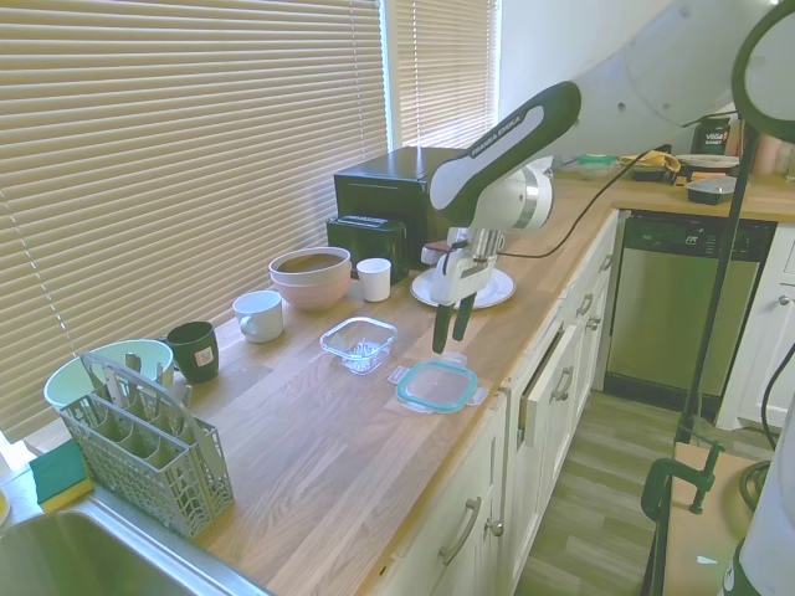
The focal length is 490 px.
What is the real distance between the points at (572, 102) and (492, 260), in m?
0.403
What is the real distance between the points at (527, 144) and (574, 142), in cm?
4.9
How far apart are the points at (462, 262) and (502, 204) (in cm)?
12.6
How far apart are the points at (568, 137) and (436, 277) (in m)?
0.299
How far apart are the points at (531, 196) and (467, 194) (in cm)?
10.4
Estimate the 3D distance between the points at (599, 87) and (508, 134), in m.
0.107
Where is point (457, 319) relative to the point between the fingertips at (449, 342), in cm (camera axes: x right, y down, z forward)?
1.9, -3.9, 2.8
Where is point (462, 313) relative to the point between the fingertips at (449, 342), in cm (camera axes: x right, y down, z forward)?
2.7, -5.0, 2.1
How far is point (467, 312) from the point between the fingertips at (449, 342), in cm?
6.5
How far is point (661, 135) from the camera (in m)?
0.492
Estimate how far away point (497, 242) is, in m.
0.795
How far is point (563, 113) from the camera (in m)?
0.508
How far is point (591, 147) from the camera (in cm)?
52.4
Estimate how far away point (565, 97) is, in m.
0.508
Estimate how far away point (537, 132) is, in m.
0.530
